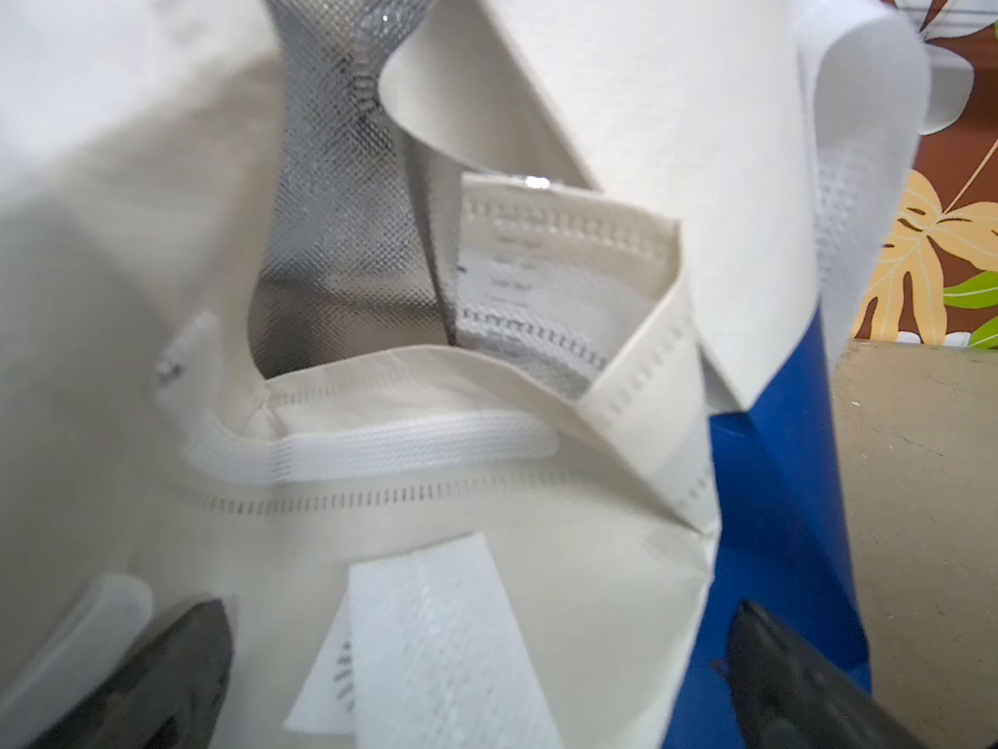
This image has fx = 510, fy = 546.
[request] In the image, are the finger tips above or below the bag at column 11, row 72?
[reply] The finger tips appear below the bag at column 11, row 72 in the image.
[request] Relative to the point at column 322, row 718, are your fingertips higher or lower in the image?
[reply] In the image, the fingertips appear higher than the point at column 322, row 718.
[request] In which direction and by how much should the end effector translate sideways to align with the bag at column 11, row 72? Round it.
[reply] For the bag at column 11, row 72: 0.04 m left.
